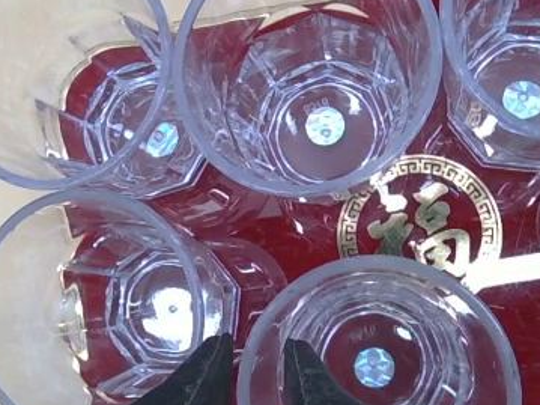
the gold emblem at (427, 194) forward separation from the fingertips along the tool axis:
7 centimetres
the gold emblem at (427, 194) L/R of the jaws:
right
